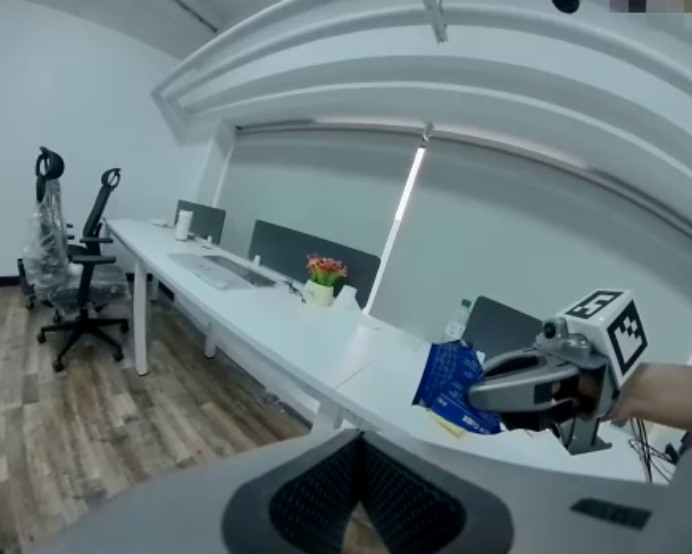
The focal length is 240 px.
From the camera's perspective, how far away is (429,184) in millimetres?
1205

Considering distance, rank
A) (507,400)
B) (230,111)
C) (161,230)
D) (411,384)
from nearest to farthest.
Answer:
(507,400), (411,384), (161,230), (230,111)

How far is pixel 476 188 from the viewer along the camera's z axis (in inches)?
42.75

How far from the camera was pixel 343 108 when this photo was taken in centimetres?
137.4

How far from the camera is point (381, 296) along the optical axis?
1.30m

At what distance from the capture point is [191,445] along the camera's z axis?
2.680 feet

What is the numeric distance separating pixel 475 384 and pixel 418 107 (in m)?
1.39

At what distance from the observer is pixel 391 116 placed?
4.182 feet

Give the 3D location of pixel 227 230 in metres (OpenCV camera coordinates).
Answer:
(-1.034, -0.423, 2.022)

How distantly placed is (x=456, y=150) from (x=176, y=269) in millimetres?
1406

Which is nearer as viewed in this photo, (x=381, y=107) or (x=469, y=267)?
(x=469, y=267)

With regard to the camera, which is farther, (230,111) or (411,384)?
(230,111)

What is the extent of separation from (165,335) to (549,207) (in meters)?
2.56

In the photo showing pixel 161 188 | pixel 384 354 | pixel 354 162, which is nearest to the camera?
pixel 384 354

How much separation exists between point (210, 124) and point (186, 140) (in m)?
0.51

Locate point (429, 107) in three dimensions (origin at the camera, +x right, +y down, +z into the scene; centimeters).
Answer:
(40.8, -88.3, 108.7)

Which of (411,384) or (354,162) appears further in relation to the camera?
(354,162)

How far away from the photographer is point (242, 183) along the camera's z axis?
1967mm

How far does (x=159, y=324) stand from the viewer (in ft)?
5.59

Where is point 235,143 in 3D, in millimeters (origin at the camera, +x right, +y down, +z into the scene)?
(-1031, -1277, 2077)

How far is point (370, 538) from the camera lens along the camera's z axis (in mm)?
612

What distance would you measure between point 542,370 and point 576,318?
7.1 centimetres

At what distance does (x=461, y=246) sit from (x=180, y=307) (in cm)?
240.8
